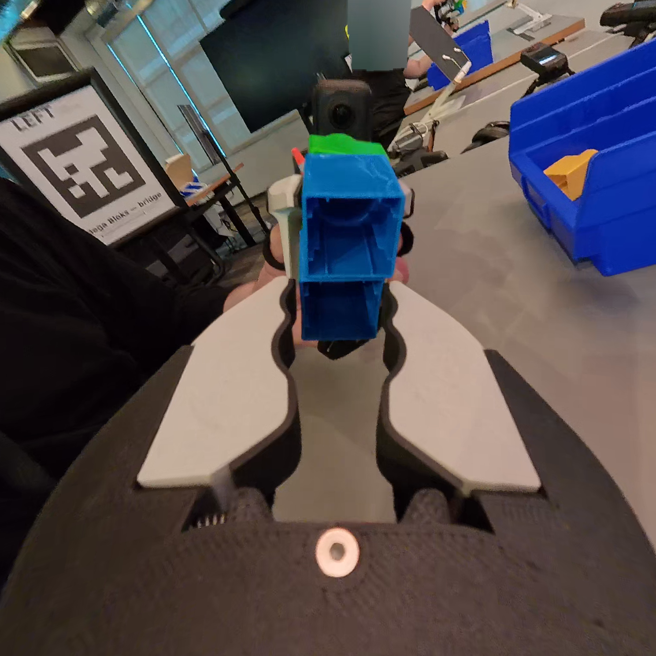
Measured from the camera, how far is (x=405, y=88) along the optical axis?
2.049m

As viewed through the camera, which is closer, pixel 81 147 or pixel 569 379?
pixel 569 379

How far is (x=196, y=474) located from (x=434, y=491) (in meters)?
0.042

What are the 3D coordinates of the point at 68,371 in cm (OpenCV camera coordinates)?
(-20.4, 3.2, 29.1)

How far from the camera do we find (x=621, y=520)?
0.194ft

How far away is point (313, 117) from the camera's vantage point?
0.259 meters

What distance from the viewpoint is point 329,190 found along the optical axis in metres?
0.107

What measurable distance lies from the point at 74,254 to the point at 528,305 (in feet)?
1.319

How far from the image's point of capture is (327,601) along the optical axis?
4.8 cm

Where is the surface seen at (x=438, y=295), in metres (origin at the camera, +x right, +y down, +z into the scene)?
(0.109, -0.034, 0.343)

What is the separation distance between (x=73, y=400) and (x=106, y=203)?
0.632 metres

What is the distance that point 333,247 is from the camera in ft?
0.429

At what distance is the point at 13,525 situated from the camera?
0.233m

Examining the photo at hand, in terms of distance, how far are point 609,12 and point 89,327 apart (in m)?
1.003

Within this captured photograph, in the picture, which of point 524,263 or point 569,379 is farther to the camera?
point 524,263

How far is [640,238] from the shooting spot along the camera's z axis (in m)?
0.233

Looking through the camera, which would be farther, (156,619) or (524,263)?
(524,263)

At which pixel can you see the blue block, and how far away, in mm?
(349, 229), 134 mm
